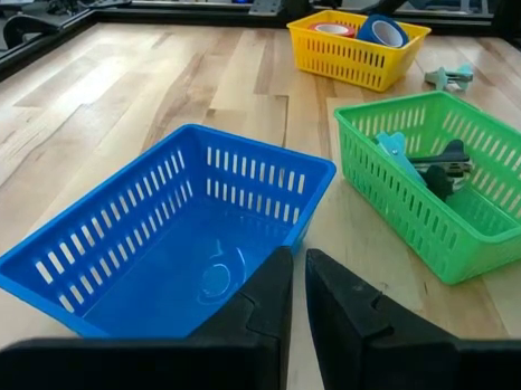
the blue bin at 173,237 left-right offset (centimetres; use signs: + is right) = -7.6
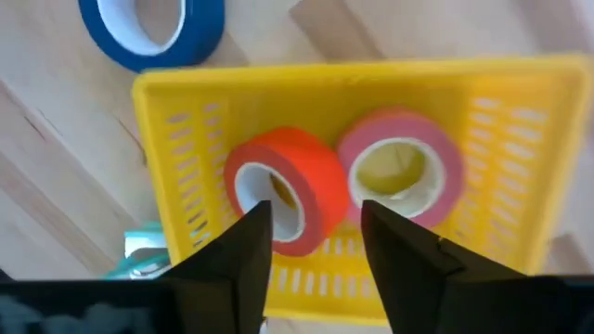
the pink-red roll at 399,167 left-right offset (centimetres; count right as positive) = +4.5
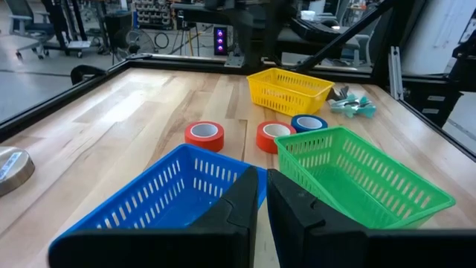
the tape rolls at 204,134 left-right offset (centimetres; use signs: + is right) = -6.7
